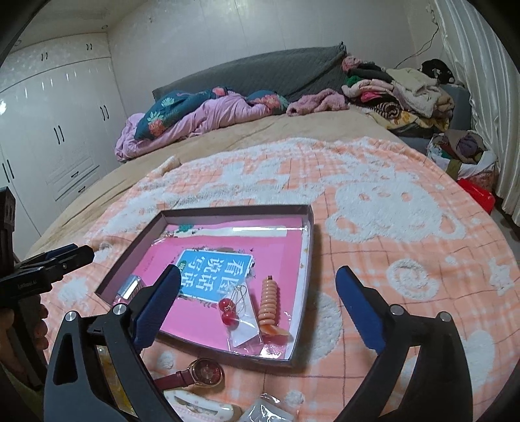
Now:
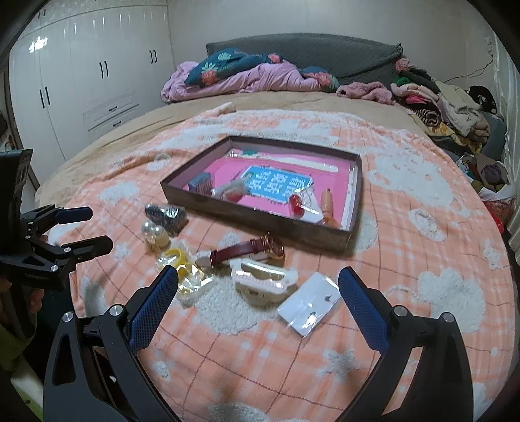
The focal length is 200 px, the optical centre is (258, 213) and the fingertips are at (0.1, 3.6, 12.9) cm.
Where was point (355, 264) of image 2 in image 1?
[310, 382]
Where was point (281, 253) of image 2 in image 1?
[217, 378]
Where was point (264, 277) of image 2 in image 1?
[198, 412]
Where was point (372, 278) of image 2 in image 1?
[335, 393]
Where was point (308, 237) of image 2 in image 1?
[244, 361]
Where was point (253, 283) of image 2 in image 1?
[189, 415]
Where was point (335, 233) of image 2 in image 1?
[273, 361]
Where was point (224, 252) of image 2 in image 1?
[156, 383]
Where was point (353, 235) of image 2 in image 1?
[307, 339]
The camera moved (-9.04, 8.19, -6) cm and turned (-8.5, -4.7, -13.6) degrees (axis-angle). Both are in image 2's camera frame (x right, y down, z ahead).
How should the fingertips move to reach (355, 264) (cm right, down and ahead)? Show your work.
In image 1: (310, 382)
Lens distortion: too large to triangulate
Depth ≈ 20.9 cm
Right of the camera ≈ 11.4 cm
Down from the camera ≈ 6.0 cm
From the fingertips = (right, down, depth) - fingertips = (11.4, 6.0, 20.9) - (0.1, 3.6, 12.9) = (11.3, 2.4, 8.0) cm
Would closing now pinch that exact spot? no
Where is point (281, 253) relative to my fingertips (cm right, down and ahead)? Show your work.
In image 1: (217, 378)
Lens distortion: too large to triangulate
Depth ≈ 22.8 cm
Right of the camera ≈ 2.7 cm
Down from the camera ≈ 4.7 cm
From the fingertips = (right, down, depth) - fingertips = (2.7, 4.7, 22.8) - (0.1, 3.6, 12.9) = (2.6, 1.1, 9.9) cm
Would closing now pinch that exact spot? no
